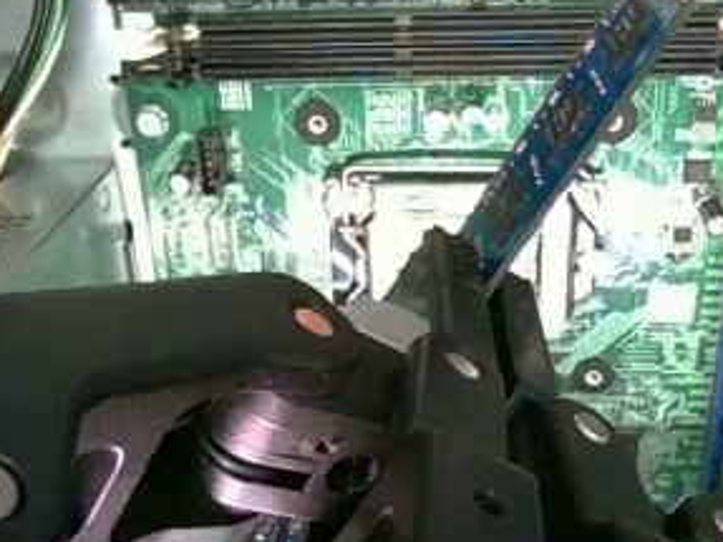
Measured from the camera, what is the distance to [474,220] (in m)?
0.174

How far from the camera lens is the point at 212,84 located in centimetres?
26.3

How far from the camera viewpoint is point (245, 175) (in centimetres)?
27.3

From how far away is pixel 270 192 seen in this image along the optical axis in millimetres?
274

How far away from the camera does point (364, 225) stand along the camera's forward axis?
27.2 centimetres

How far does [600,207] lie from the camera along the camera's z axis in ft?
0.873

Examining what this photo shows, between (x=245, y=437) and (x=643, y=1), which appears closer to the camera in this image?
(x=245, y=437)

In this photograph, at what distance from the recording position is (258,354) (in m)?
0.109

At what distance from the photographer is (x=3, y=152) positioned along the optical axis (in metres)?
0.267

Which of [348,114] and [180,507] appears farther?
[348,114]

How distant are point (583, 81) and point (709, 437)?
165mm

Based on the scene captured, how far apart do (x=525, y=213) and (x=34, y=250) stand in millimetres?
122

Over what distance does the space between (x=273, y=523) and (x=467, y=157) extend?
0.161 meters

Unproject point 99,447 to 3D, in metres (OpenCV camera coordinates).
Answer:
(-0.025, 0.017, 0.095)

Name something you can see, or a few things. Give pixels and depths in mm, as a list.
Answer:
- motherboard (321, 147): 268 mm

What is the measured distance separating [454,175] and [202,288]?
158 mm

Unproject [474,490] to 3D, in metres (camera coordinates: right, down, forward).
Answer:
(0.011, 0.021, 0.095)

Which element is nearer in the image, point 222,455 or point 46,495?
point 46,495
